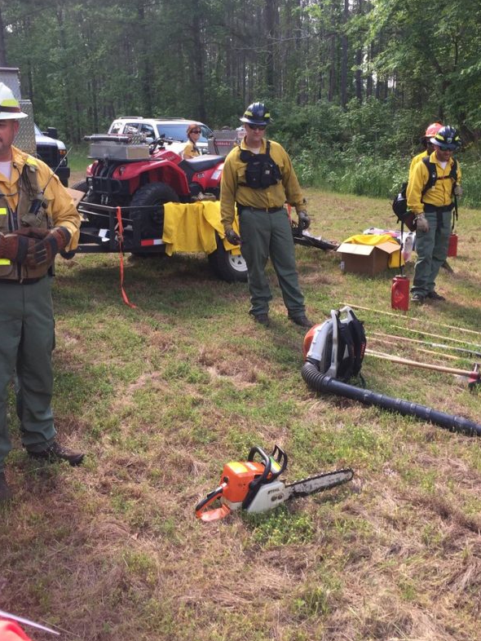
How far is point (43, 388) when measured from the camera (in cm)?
339

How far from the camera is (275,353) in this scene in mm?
5285

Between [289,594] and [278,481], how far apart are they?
2.03 ft

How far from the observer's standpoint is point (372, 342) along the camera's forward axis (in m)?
5.59

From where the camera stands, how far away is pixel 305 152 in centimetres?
2169

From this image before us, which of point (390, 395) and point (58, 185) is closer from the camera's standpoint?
point (58, 185)

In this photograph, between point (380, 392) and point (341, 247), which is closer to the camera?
point (380, 392)

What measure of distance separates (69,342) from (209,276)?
2.67 m

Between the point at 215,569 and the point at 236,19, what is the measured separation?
32.1m

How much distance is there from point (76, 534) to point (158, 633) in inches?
29.1

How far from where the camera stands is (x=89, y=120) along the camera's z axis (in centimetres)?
3602

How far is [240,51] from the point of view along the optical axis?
31.7m

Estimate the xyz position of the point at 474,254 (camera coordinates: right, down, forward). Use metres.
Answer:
(3.51, -1.01, 9.18)

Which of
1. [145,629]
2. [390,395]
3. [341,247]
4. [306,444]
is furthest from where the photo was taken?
[341,247]

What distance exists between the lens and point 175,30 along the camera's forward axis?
2775 cm

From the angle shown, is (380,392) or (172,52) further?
(172,52)

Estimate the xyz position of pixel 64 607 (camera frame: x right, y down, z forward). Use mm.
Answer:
(-739, 1200, 2579)

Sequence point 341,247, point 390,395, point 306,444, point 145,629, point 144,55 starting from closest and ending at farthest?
point 145,629 < point 306,444 < point 390,395 < point 341,247 < point 144,55

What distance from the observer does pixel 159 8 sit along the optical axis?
91.7 feet

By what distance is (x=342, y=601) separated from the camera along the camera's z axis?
264 cm

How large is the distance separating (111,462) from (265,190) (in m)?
3.19

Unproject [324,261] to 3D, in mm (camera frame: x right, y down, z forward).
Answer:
(1191, -850, 8636)

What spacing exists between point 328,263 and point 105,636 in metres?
6.62
